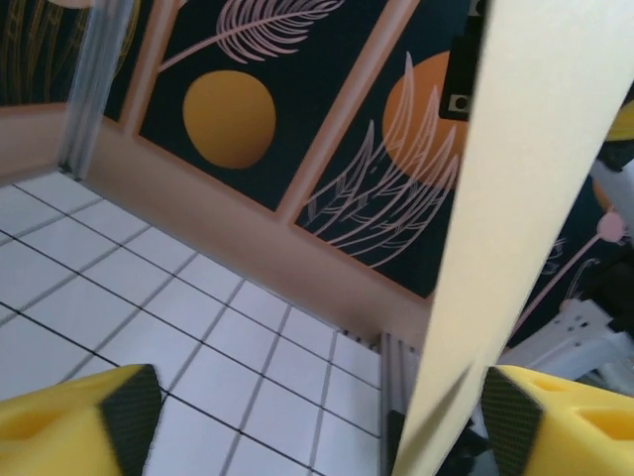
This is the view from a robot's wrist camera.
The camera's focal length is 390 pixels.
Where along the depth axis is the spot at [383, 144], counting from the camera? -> 27.4 inches
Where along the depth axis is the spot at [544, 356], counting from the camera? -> 17.5 inches
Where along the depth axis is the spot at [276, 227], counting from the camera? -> 31.0 inches
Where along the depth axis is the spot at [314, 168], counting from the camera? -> 29.0 inches
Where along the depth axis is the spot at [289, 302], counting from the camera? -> 29.5 inches
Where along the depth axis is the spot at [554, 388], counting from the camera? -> 3.1 inches
